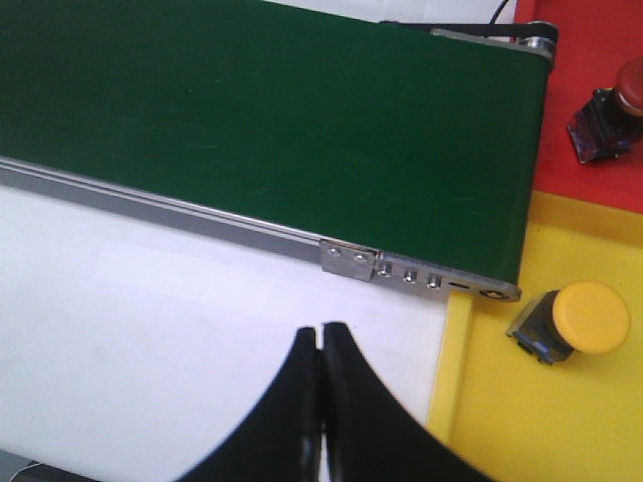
the camera and the yellow tray at [502, 403] less than 56 cm apart?
(A) No
(B) Yes
B
the camera and pixel [522, 347] less than 20 cm apart?
(A) Yes
(B) No
B
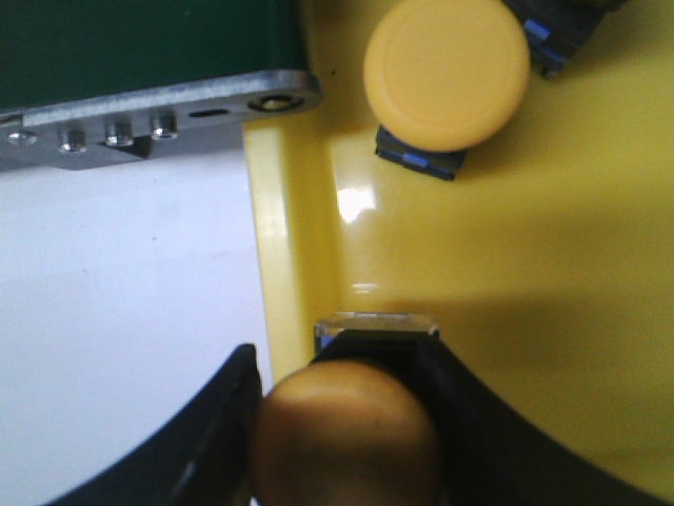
the camera and the glossy yellow plastic tray at [548, 274] less than 10 cm apart?
(A) Yes
(B) No
B
the camera and pixel [222, 161] less than 9 cm apart?
(A) Yes
(B) No
B
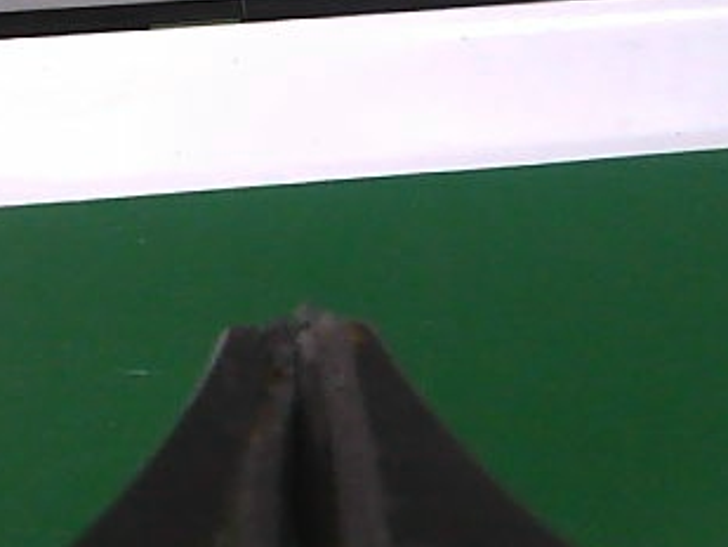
the camera and the green conveyor belt at [477, 378] less than 10 cm apart?
(A) No
(B) Yes
A
the camera and pixel [255, 333] less than 6.3 cm apart?
(A) Yes
(B) No
B
